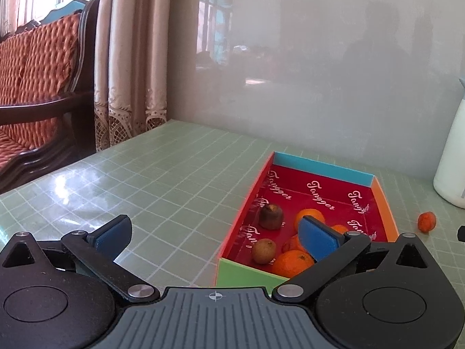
What displacement of the dark brown fruit near x=271, y=216, in camera-frame left/right, up/down and forward/back, would make it coincide with the brownish fruit near x=264, y=250? (Unit: meters)
left 0.018, then down 0.022, then back 0.054
In terms of width, is the dark brown fruit near x=271, y=216 larger than 0.01 metres?
Yes
